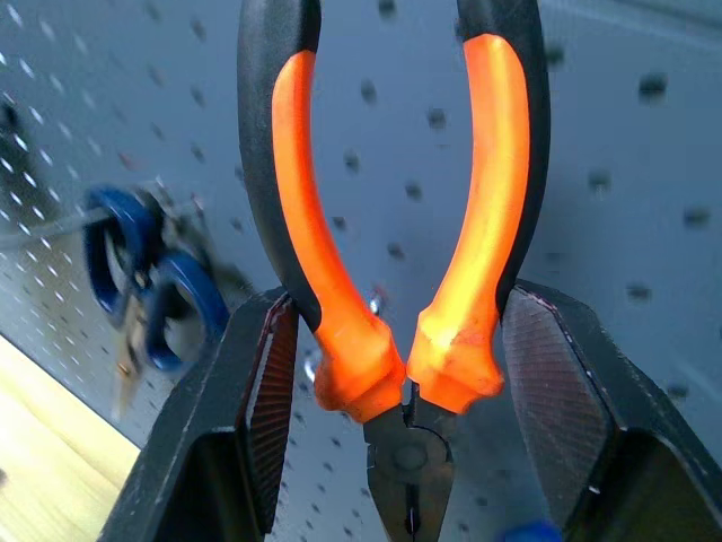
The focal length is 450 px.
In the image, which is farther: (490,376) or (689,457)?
(490,376)

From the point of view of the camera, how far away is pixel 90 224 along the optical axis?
0.623 ft

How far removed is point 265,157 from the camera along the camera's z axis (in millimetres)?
73

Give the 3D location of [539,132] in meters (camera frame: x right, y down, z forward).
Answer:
(0.030, -0.022, 0.074)

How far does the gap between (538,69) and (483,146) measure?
0.01 meters

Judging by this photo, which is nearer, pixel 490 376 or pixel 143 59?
pixel 490 376

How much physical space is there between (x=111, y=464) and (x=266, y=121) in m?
0.41

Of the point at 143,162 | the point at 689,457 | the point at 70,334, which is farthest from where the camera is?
the point at 70,334

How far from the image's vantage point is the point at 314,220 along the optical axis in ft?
0.26

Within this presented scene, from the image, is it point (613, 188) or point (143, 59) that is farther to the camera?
point (143, 59)

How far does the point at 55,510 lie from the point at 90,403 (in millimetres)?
95

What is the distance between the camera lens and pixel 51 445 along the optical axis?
376 millimetres

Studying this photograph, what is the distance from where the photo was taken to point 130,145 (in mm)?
210

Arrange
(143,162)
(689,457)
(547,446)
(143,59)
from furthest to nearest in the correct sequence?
(143,162) → (143,59) → (547,446) → (689,457)

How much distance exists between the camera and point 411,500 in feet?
0.32

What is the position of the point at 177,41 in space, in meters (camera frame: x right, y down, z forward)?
(-0.070, -0.087, 0.170)

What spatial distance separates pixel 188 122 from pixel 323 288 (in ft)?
0.46

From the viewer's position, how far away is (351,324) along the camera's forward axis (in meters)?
0.09

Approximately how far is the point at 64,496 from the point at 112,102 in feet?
1.05

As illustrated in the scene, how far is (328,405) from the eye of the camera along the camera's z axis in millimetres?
92

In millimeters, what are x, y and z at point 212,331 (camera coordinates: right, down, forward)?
(-57, 25, 172)

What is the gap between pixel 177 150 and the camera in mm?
196
